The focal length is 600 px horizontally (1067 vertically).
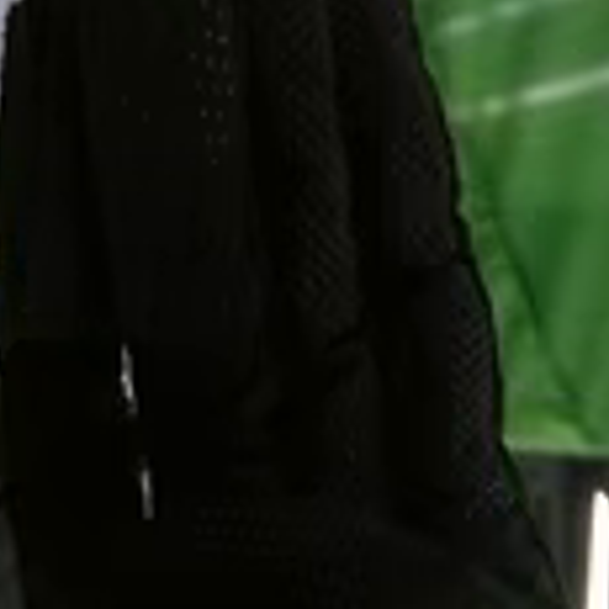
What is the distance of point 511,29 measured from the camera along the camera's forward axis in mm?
1278

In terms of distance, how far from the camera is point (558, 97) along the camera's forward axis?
1.28m

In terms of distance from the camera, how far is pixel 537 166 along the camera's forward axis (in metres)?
1.33

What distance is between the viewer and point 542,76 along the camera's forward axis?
1.28m

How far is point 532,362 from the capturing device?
1437 millimetres

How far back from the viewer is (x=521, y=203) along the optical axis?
1364 millimetres

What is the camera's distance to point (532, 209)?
4.453 feet
